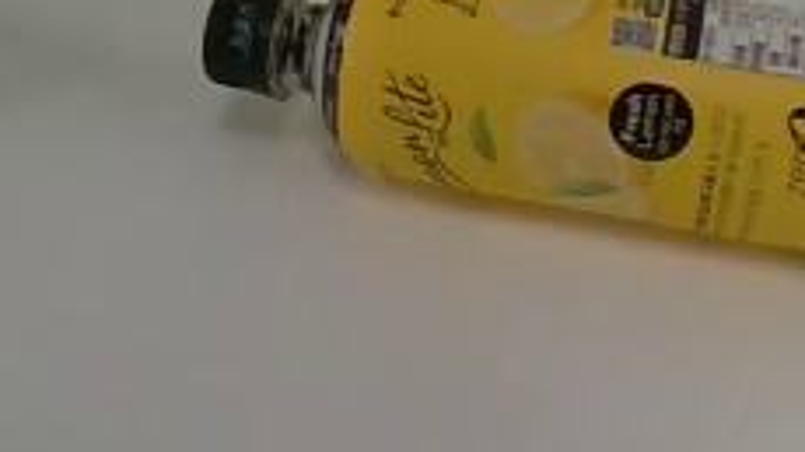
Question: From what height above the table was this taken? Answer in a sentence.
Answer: It's 24.1cm up.

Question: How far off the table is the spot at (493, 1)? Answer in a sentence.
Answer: Its height is 6.3cm.

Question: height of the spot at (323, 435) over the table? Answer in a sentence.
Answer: It's 0.0cm up.

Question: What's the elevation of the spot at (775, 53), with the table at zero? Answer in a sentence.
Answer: Its height is 6.2cm.

